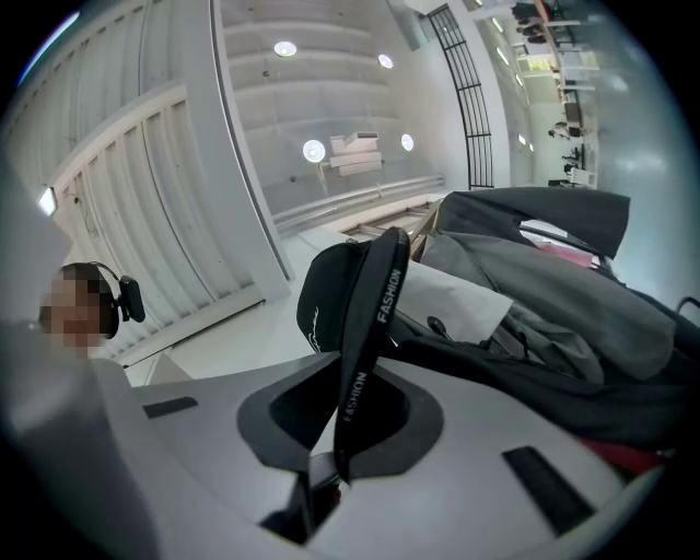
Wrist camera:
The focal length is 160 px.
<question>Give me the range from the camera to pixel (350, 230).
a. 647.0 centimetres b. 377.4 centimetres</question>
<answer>b</answer>
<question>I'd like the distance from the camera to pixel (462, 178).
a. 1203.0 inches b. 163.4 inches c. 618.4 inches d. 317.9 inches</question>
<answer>b</answer>
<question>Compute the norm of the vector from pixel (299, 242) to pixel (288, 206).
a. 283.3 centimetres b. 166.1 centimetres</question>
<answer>b</answer>
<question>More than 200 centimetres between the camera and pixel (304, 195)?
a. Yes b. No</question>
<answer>a</answer>
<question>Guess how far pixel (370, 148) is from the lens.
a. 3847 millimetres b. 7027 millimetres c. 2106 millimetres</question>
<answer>a</answer>
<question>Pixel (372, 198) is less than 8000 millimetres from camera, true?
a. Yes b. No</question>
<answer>a</answer>
